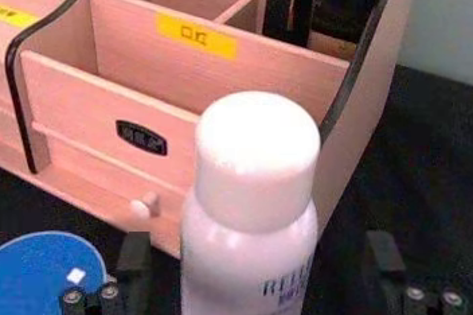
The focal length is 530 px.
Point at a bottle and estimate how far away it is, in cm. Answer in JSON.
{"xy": [250, 216], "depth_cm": 14.3}
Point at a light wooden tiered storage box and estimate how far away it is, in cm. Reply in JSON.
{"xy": [92, 0], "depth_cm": 31.1}
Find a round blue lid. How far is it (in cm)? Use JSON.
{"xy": [11, 308], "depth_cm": 19.6}
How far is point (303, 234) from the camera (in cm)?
15.4
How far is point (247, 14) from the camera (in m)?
0.318
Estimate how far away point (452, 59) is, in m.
0.446
